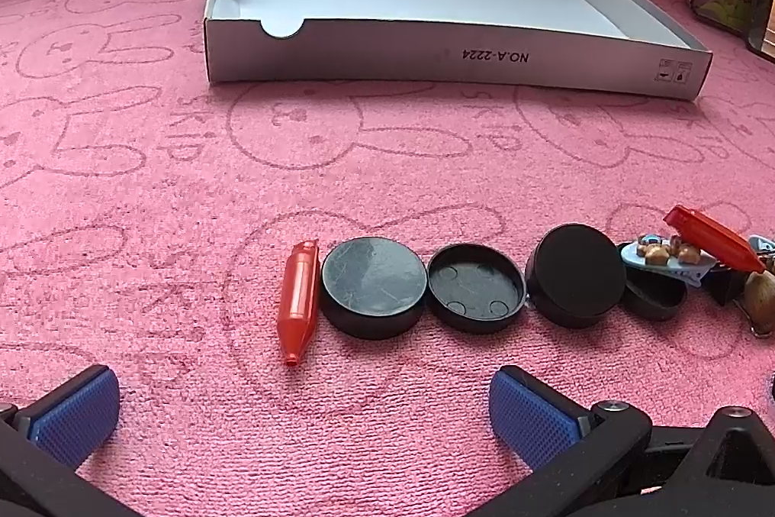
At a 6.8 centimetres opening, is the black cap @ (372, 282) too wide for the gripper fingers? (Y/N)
N
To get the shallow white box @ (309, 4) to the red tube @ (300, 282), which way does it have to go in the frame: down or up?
down
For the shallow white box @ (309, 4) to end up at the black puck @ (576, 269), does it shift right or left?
right
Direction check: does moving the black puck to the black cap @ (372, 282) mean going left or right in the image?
left
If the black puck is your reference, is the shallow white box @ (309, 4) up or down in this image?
up
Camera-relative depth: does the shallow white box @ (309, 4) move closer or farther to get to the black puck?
closer
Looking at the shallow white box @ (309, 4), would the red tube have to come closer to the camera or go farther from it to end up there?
farther
